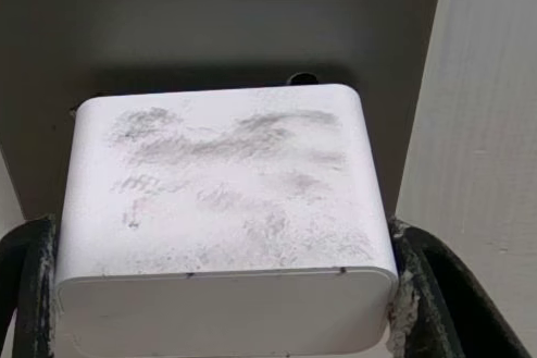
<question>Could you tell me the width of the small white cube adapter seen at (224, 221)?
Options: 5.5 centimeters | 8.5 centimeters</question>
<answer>5.5 centimeters</answer>
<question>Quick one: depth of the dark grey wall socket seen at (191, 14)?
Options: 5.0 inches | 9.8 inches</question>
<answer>5.0 inches</answer>
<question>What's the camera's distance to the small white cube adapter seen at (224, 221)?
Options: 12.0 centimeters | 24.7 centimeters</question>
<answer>12.0 centimeters</answer>
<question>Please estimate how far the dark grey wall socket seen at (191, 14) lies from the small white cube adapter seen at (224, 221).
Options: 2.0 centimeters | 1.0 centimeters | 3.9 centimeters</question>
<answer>3.9 centimeters</answer>
